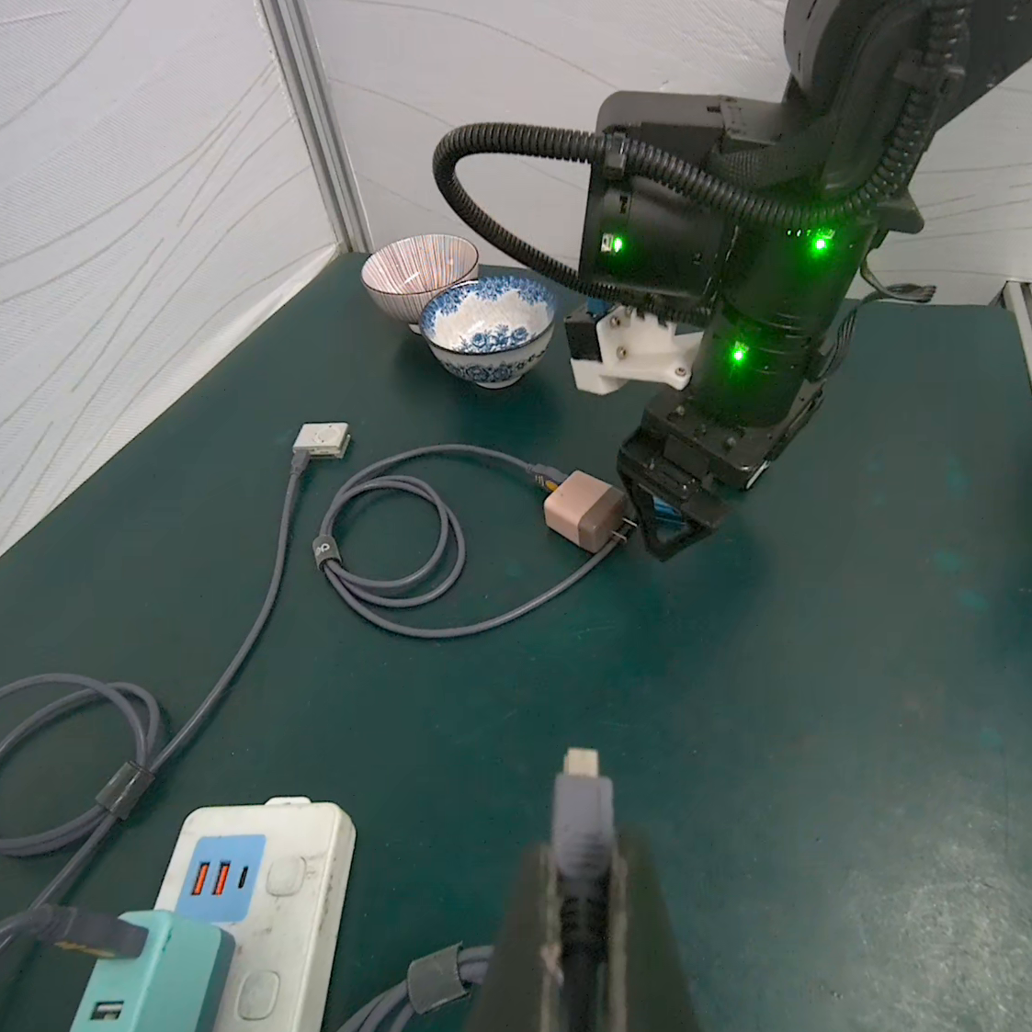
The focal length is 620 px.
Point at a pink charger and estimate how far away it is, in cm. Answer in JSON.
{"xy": [575, 511], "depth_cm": 41.3}
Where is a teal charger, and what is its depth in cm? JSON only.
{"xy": [148, 992], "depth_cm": 21.6}
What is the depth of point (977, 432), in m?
0.463
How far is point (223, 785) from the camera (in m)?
0.341
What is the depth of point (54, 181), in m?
0.479
